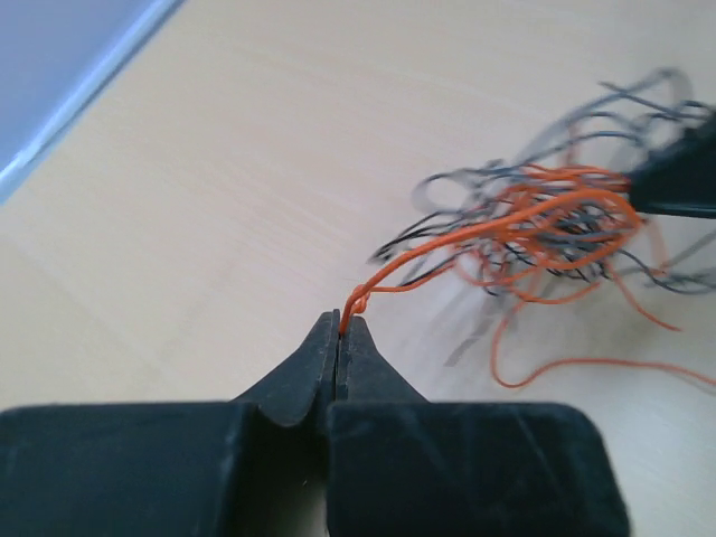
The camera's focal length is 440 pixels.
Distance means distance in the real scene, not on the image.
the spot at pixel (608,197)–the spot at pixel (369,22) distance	312 millimetres
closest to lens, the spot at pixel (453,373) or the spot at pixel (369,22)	the spot at pixel (453,373)
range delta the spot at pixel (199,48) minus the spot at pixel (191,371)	125 millimetres
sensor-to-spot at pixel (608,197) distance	178 millimetres
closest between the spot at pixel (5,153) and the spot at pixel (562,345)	the spot at pixel (562,345)
